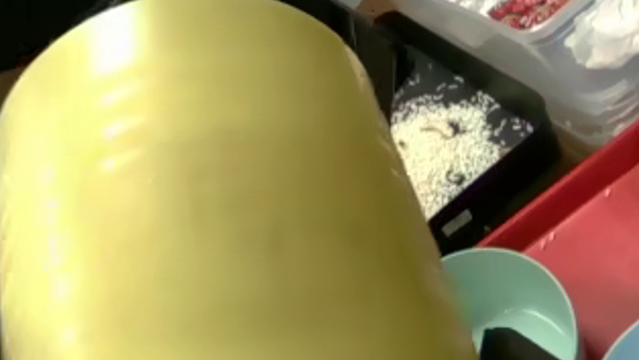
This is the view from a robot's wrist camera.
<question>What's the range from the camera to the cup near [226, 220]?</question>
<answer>About 0.079 meters.</answer>
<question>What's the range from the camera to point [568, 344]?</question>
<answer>About 0.379 meters.</answer>
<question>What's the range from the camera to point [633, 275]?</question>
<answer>About 0.395 meters.</answer>
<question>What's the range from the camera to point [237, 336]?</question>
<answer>About 0.073 meters.</answer>
